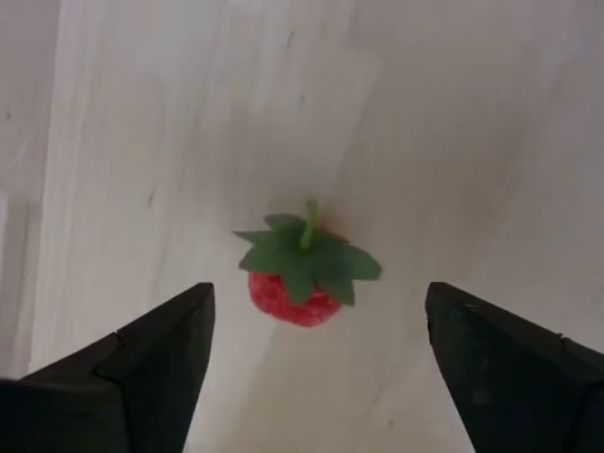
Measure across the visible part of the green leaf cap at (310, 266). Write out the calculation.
True span ≈ 3.7 cm
Endpoints: (268, 226), (350, 305)
Span in pixels = sqrt((350 - 268)^2 + (305 - 226)^2) = 114 px
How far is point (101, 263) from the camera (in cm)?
15.1
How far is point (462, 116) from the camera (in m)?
0.12
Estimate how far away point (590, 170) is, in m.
0.12
